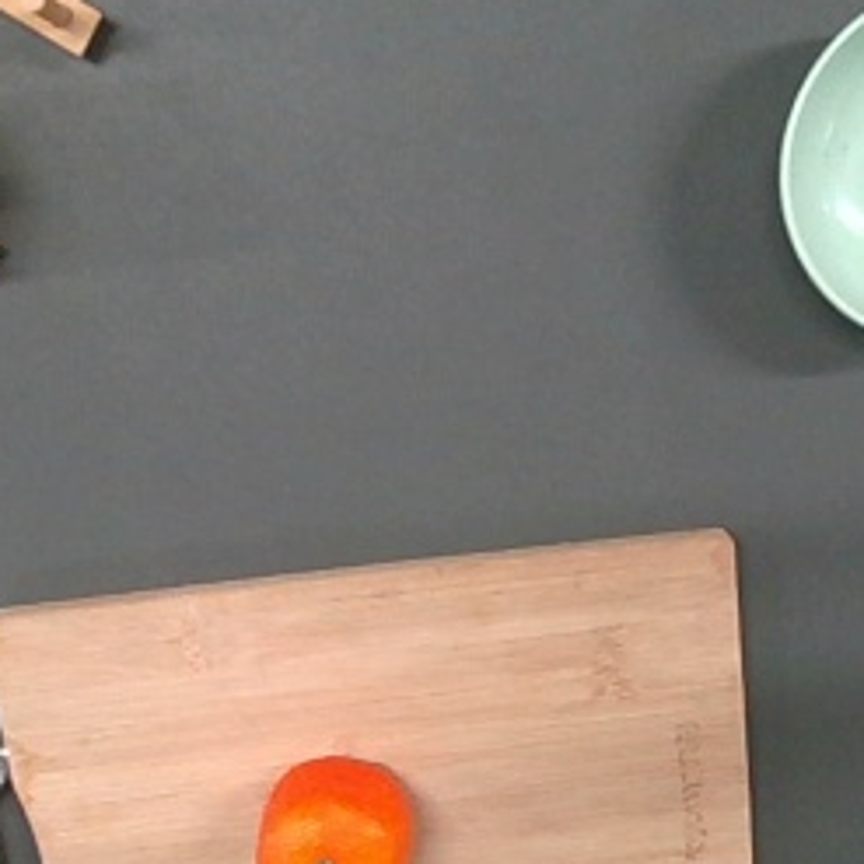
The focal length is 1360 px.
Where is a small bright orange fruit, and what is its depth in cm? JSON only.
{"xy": [337, 813], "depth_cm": 56.7}
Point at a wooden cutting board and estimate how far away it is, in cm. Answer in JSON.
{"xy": [554, 690], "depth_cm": 60.9}
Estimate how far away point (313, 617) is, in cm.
59.7
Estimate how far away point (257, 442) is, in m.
0.589
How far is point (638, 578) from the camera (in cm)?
59.7
